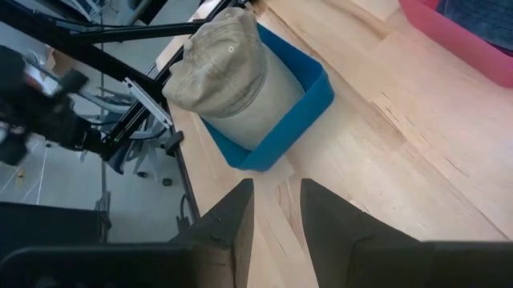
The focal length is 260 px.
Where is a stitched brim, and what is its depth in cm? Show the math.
Position in the image: (246, 127)
Endpoints: (227, 137), (286, 67)
Apparent span = sqrt((286 - 227)**2 + (137 - 67)**2) = 92 px
Physical span ~ 13.7 cm
Distance = focal length * physical span / apparent span = 260 * 13.7 / 92 = 38.7 cm
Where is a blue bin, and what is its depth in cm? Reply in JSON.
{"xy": [257, 160], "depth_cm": 38.4}
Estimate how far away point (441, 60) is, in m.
0.315
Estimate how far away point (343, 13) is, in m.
0.427
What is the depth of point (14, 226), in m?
1.891
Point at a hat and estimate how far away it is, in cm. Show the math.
Position in the image: (232, 83)
Endpoints: (201, 116), (265, 45)
Apparent span = sqrt((265 - 201)**2 + (116 - 45)**2) = 96 px
Physical span ~ 13.3 cm
Distance = focal length * physical span / apparent span = 260 * 13.3 / 96 = 36.0 cm
